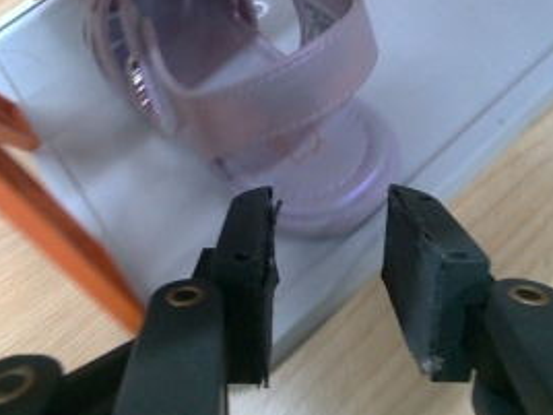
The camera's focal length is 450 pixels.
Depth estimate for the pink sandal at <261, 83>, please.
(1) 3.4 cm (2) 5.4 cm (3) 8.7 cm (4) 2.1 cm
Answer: (3) 8.7 cm
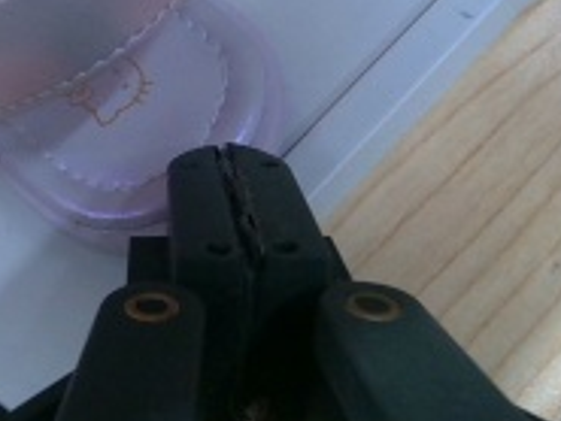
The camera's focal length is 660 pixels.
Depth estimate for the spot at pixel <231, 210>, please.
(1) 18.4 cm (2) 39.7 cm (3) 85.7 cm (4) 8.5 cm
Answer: (4) 8.5 cm
